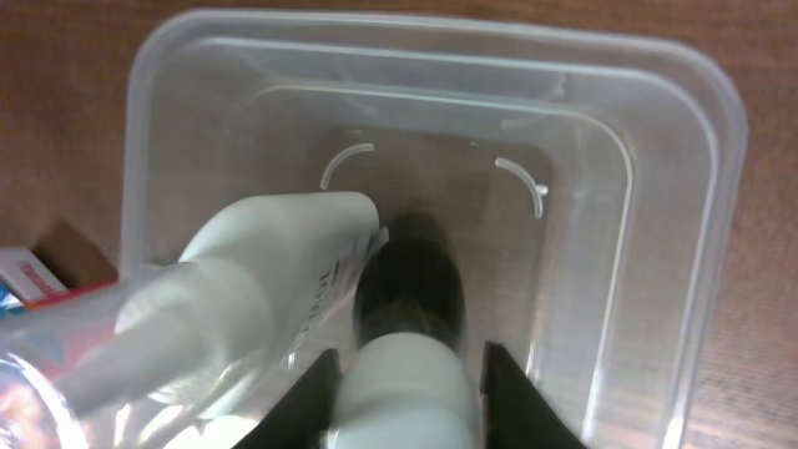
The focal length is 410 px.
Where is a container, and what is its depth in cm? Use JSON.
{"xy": [555, 136], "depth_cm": 17.4}
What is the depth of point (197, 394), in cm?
7.7
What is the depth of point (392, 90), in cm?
18.4
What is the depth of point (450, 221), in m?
0.185
